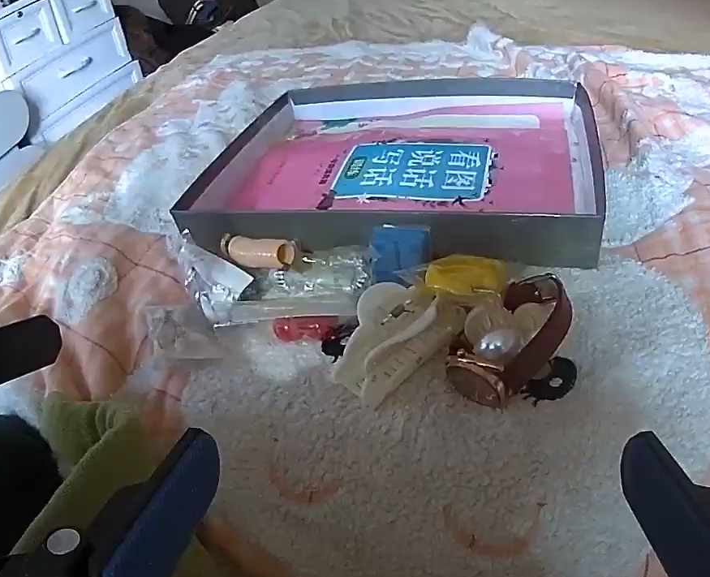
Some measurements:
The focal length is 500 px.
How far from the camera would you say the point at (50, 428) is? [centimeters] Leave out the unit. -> 25.8
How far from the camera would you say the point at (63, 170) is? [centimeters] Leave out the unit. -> 60.7
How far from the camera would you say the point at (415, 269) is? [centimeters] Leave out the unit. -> 27.5
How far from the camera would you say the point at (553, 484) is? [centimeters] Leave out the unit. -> 18.8
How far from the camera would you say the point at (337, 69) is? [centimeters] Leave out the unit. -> 64.6
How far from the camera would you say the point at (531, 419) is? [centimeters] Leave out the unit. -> 21.3
